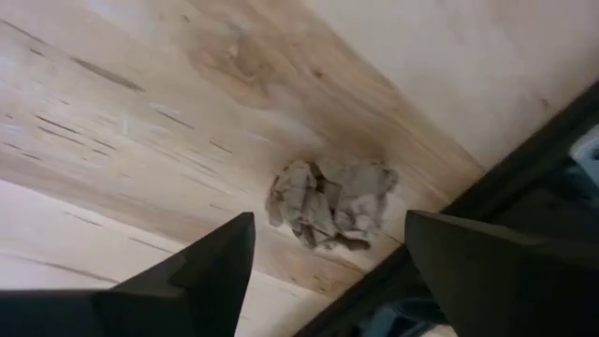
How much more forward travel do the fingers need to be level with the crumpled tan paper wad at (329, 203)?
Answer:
about 42 millimetres
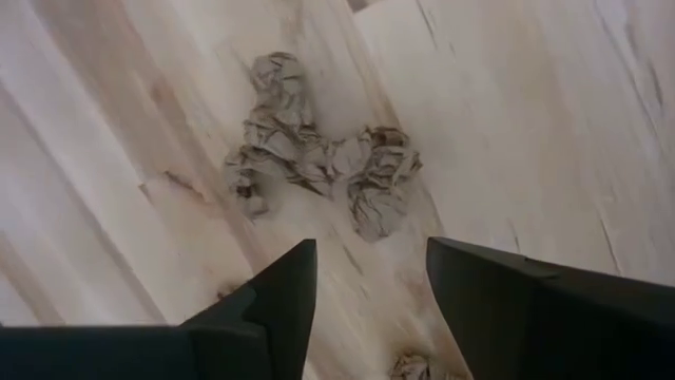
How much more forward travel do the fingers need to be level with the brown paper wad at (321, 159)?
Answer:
about 107 millimetres
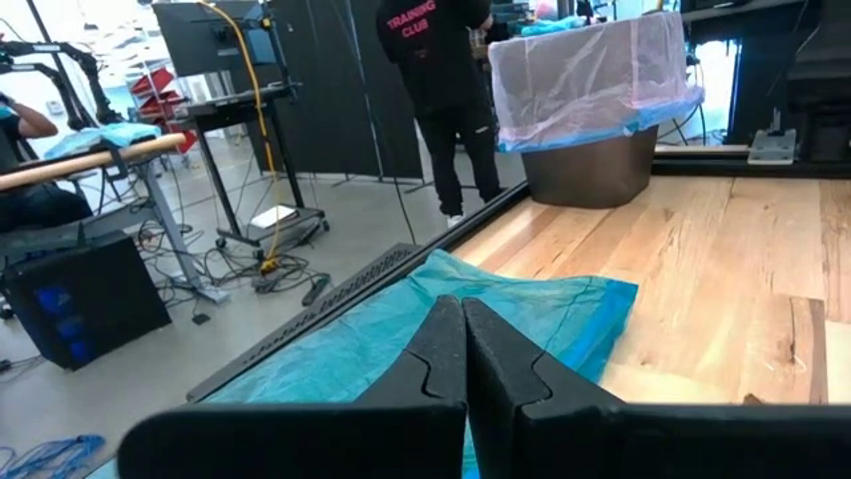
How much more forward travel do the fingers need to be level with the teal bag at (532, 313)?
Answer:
about 212 millimetres
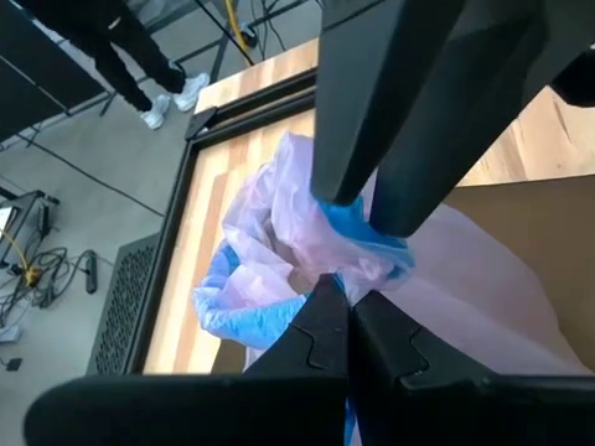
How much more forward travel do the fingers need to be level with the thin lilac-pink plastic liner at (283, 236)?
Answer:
about 16 millimetres
